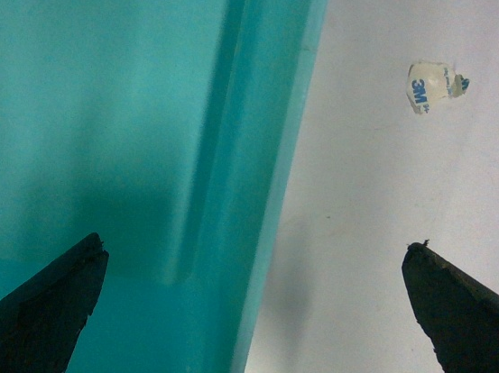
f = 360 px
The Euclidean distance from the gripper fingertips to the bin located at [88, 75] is 12.3 cm.
